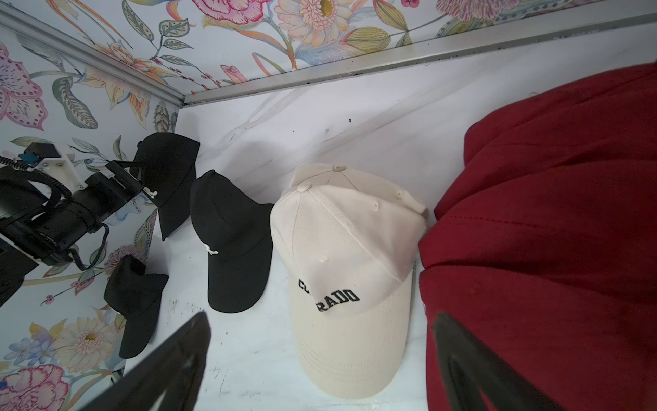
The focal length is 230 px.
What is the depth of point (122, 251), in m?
0.62
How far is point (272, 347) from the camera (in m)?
0.35
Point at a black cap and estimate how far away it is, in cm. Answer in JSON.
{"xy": [229, 219], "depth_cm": 33.1}
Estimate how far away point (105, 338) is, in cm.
61.1
